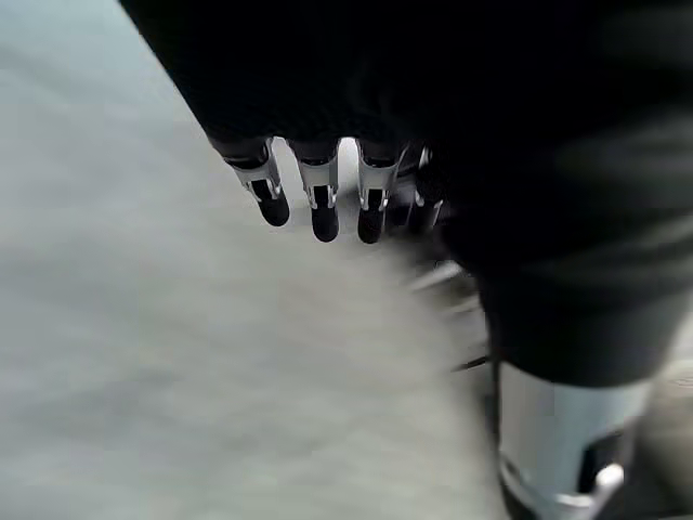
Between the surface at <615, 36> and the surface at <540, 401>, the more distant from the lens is the surface at <540, 401>.
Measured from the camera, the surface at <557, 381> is 7 cm away.
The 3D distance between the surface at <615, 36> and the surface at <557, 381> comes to 6 cm.
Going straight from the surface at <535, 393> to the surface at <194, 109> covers 9 cm.
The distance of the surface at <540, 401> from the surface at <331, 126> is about 7 cm.
